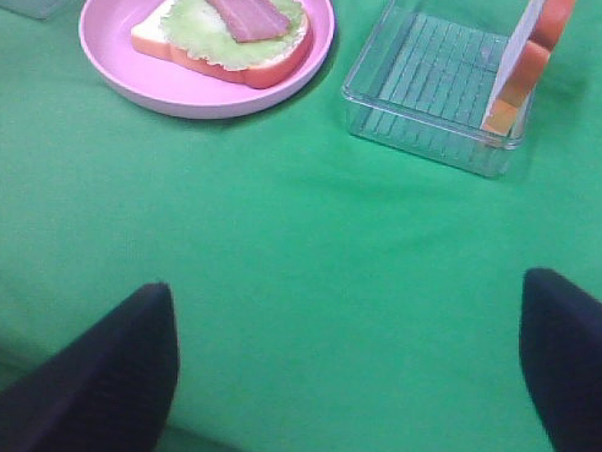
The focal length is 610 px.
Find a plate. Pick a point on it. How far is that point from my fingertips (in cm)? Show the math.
Where the fingertips would meet: at (341, 318), depth ≈ 12.0 cm
Plate: at (162, 86), depth ≈ 48.9 cm
Forward = object depth - fingertip depth = 48.9 - 12.0 = 36.9 cm
Right of the fingertips ≈ -14.2 cm
Down from the fingertips ≈ -8.9 cm
Total distance = sqrt(forward^2 + right^2 + down^2) = sqrt(36.9^2 + (-14.2)^2 + (-8.9)^2) = 40.5 cm
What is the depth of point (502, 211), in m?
0.43
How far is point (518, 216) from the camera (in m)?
0.43
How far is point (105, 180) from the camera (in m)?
0.43
